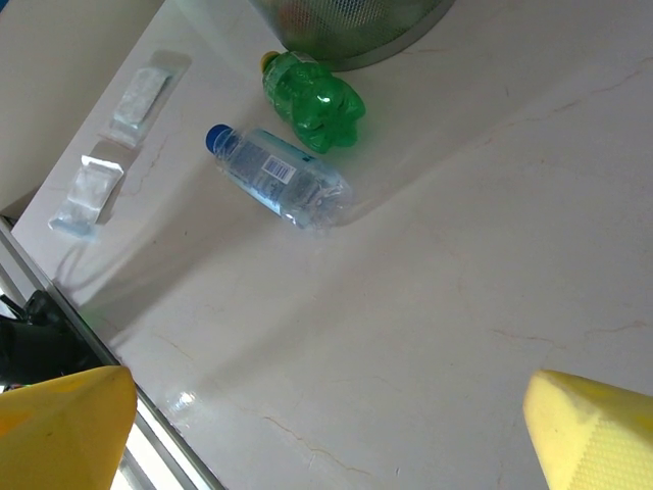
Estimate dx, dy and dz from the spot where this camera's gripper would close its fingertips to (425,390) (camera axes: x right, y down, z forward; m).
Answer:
(0.070, 0.068, 0.186)

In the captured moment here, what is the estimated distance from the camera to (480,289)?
0.29 metres

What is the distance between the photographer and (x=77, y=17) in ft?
1.91

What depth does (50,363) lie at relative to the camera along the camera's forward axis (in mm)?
411

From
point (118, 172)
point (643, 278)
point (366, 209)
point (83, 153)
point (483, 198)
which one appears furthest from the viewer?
point (83, 153)

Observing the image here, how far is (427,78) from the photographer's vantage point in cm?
36.3

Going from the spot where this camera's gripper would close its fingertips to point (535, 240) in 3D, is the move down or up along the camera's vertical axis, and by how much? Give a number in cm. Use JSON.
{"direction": "up", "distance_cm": 3.7}

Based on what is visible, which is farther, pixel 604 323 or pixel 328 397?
pixel 328 397

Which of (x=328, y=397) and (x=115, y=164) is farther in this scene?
(x=115, y=164)

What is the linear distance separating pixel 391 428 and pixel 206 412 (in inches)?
6.50

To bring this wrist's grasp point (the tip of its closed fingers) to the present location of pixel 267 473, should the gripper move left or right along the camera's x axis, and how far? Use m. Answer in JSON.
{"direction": "left", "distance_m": 0.045}

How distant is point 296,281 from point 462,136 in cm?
18.6

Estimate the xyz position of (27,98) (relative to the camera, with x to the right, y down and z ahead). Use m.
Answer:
(-0.435, -0.214, 0.580)

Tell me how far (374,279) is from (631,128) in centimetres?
21.1

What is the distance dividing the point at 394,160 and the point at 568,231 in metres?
0.15

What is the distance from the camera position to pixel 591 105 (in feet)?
0.97

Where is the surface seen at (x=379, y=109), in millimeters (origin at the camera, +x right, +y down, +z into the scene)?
(51, -126, 374)

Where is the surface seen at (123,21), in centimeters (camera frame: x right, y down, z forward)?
(-31.8, -35.3, 62.9)

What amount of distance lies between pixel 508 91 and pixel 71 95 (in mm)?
631

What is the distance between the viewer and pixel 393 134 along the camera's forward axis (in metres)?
0.36

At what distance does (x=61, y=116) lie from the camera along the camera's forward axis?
624 mm

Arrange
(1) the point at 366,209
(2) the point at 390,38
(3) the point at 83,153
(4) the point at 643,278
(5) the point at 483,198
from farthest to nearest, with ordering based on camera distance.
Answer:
(3) the point at 83,153 > (2) the point at 390,38 > (1) the point at 366,209 > (5) the point at 483,198 > (4) the point at 643,278

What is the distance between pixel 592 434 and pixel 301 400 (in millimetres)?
267

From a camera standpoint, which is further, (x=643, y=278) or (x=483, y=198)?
(x=483, y=198)

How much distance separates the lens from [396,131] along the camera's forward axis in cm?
35.9

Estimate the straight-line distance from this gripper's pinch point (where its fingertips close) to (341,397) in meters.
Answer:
0.23

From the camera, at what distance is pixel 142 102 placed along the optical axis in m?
0.53
